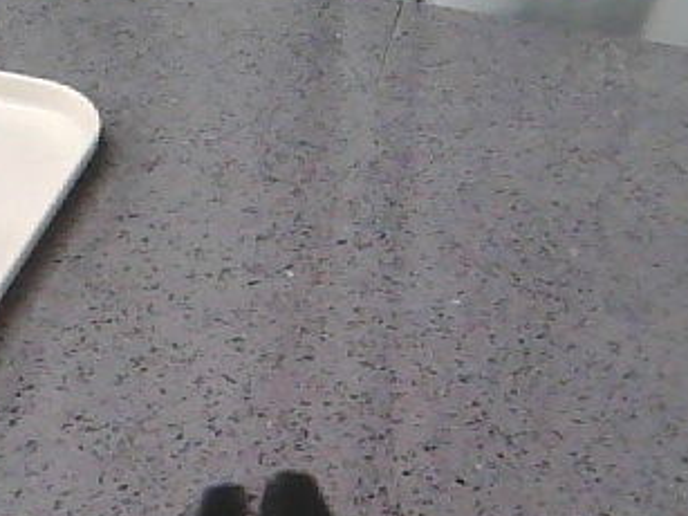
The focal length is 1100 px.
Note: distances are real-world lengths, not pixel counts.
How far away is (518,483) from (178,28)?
29.0 cm

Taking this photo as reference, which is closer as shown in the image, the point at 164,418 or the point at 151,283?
the point at 164,418

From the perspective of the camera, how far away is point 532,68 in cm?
52.5

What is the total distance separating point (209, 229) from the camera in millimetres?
402

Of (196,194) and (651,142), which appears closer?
(196,194)

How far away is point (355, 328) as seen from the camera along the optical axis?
370 mm

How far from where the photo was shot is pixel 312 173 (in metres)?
0.44

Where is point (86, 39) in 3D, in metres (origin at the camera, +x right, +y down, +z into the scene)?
(-0.119, -0.101, 0.502)

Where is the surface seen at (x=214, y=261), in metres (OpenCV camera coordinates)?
(-0.046, 0.001, 0.388)

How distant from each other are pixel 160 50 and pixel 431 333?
0.21m

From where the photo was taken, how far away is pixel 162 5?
536mm

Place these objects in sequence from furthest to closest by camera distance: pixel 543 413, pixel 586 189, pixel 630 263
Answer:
pixel 586 189, pixel 630 263, pixel 543 413

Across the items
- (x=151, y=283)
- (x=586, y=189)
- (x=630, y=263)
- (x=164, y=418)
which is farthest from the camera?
(x=586, y=189)

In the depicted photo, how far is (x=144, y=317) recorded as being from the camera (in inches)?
14.18

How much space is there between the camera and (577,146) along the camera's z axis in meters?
0.48

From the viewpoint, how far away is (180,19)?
0.53 m

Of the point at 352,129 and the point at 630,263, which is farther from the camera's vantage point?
the point at 352,129

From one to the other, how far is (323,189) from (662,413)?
0.493 ft

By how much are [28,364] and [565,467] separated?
0.544 feet

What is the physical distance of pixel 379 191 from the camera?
17.07 inches

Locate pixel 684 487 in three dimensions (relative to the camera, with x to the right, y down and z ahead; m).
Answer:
(0.099, 0.067, 0.334)

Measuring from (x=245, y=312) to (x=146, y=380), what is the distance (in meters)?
0.04
